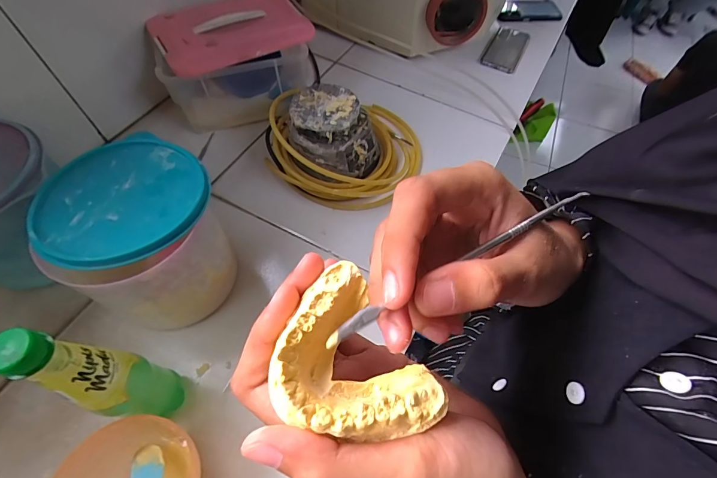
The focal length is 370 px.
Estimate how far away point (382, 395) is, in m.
0.13
